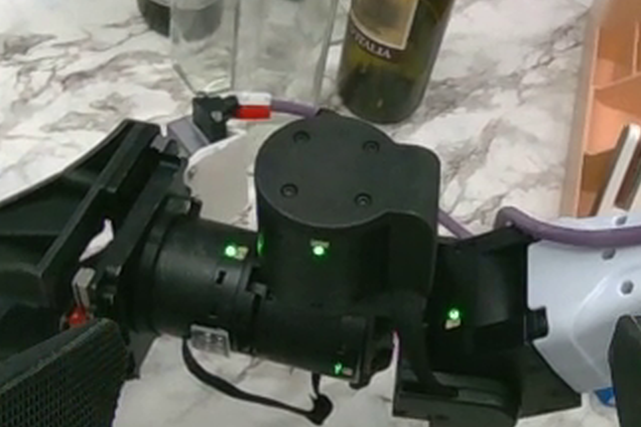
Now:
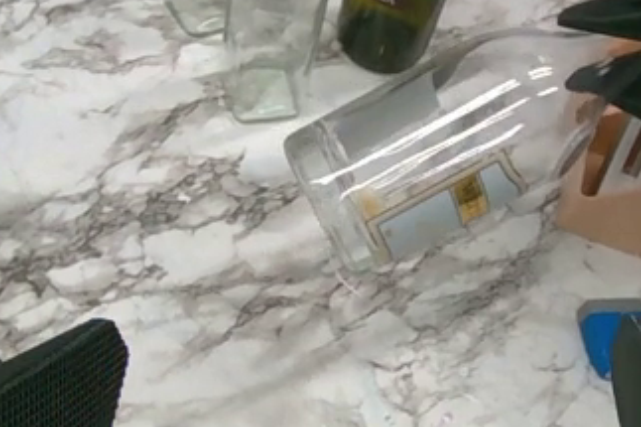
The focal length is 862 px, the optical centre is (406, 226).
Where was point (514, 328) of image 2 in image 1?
hidden
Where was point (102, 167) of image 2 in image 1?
hidden
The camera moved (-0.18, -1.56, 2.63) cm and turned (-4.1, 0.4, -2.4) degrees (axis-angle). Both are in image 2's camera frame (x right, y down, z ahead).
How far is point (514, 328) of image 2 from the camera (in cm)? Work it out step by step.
Same point in image 1: hidden, so can't triangulate
Depth ≈ 58.0 cm
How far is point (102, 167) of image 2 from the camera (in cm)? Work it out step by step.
Same point in image 1: hidden, so can't triangulate
Depth ≈ 56.7 cm
